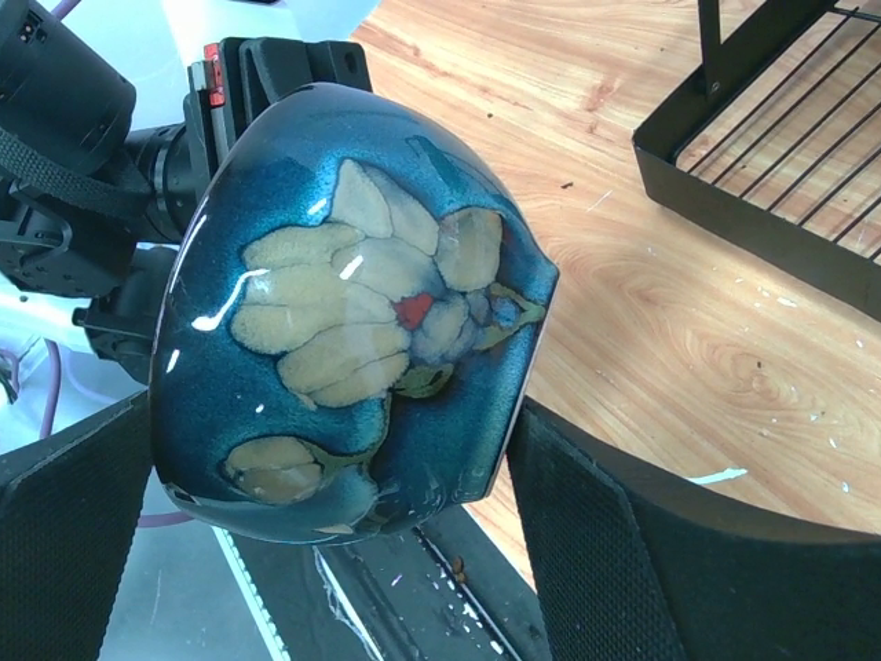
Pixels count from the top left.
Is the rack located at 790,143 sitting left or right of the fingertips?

right

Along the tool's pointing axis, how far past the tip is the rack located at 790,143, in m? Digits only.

0.23

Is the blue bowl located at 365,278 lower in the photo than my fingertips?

no

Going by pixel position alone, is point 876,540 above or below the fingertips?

below

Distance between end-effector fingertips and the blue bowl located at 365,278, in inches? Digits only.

2

